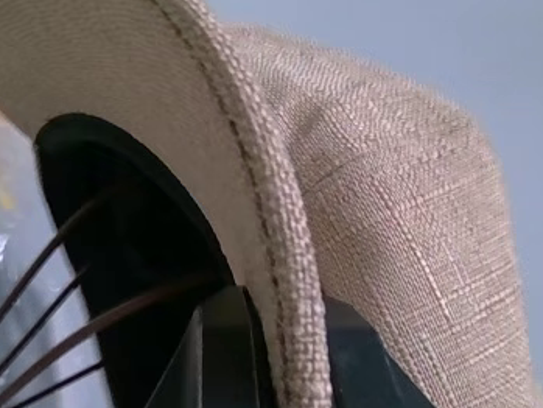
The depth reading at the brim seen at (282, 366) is 6.6 cm.
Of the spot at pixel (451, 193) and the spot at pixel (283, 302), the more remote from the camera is the spot at pixel (451, 193).
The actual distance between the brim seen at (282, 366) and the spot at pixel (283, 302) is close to 0.7 cm.
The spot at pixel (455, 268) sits 11.1 cm from the camera.
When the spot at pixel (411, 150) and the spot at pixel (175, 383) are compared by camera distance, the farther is the spot at pixel (411, 150).
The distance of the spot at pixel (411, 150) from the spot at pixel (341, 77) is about 2.5 cm.
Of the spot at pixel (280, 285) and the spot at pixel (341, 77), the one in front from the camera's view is the spot at pixel (280, 285).
